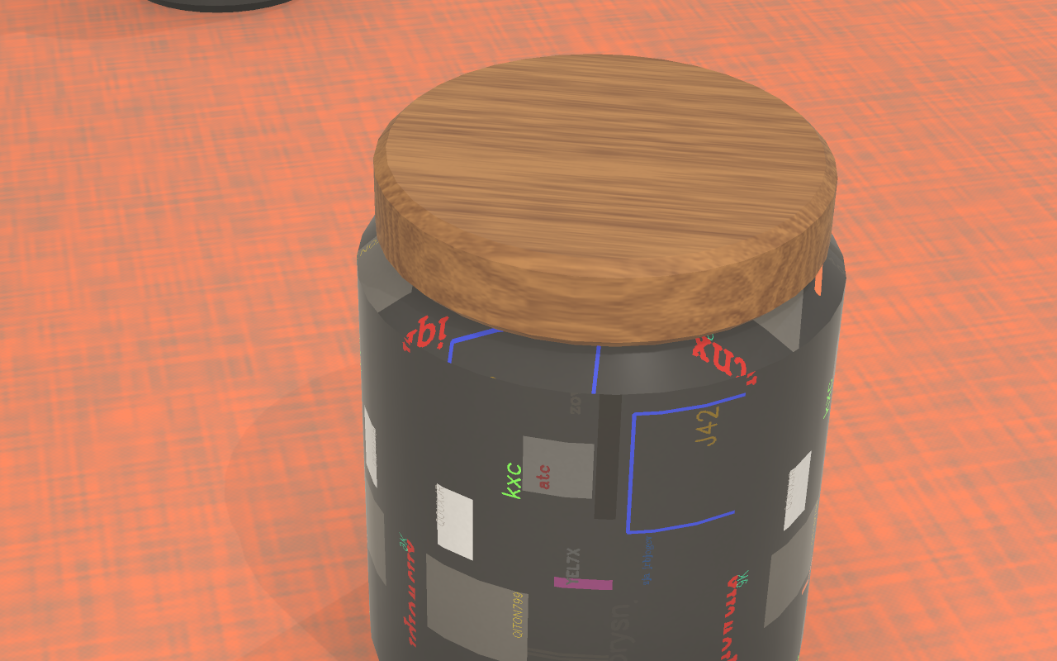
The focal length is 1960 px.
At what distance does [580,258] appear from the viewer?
0.922 ft

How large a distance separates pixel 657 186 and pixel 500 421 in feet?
0.142

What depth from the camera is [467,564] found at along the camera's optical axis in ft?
1.026

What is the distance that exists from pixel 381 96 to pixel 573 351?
278 millimetres

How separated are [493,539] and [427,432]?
20 mm

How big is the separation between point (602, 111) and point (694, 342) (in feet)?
0.162

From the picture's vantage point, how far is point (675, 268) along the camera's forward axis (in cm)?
28.2

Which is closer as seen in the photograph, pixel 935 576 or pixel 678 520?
pixel 678 520

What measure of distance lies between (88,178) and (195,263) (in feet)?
0.177

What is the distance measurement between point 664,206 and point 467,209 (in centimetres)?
2.9

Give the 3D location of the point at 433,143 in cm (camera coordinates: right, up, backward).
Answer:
(-1.5, 3.0, -31.0)

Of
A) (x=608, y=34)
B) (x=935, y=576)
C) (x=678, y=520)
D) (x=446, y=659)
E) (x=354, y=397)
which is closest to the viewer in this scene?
(x=678, y=520)

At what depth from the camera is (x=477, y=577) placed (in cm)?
31.3

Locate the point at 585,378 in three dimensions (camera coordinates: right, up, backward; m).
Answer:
(0.008, -0.007, -0.288)

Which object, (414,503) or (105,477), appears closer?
(414,503)

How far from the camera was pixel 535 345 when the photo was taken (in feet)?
0.952

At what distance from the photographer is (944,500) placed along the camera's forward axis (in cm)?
40.2

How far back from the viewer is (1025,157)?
20.84 inches

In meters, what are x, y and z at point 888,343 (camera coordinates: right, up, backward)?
(0.083, -0.003, -0.451)

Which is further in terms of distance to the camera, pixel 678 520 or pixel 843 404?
pixel 843 404

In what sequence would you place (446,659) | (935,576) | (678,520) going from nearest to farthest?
(678,520) < (446,659) < (935,576)

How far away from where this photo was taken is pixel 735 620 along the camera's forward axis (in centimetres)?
32.0

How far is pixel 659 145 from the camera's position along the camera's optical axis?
0.311 m
